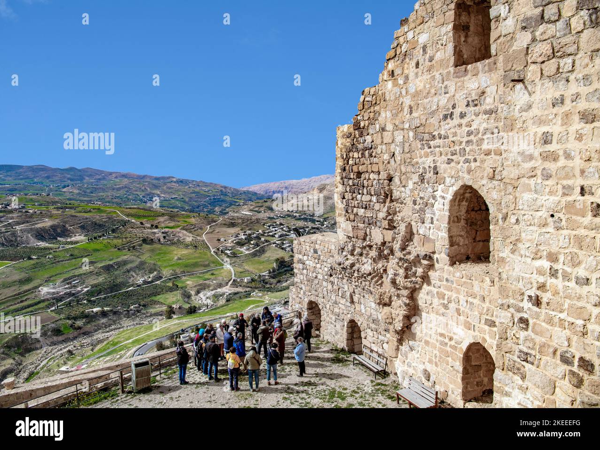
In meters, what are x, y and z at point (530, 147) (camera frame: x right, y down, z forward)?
(3.02, -1.02, 5.59)

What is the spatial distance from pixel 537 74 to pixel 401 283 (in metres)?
4.50

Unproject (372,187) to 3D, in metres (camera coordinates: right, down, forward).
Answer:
(1.61, -0.83, 9.40)

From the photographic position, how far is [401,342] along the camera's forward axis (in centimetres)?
896

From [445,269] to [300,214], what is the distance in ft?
210

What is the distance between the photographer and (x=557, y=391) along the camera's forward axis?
5.22 m

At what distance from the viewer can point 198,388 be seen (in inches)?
378

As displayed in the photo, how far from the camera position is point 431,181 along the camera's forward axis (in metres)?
7.76

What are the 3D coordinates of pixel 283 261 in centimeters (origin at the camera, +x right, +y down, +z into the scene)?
(-154, 336, 3984)

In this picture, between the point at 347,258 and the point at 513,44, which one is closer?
the point at 513,44

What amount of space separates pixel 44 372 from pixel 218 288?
49.0 feet

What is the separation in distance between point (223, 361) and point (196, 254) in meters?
33.6

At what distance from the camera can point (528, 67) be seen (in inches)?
217

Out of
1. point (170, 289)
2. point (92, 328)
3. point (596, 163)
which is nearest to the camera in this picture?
point (596, 163)

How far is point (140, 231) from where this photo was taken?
50.6 meters

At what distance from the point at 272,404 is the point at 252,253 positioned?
3583 centimetres

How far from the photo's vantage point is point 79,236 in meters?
49.2

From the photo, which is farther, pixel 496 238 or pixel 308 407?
pixel 308 407

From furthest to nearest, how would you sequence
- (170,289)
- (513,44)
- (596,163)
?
1. (170,289)
2. (513,44)
3. (596,163)

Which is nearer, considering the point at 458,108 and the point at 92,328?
the point at 458,108

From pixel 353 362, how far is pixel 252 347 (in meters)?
2.61

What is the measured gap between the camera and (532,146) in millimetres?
5573

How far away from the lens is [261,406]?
336 inches
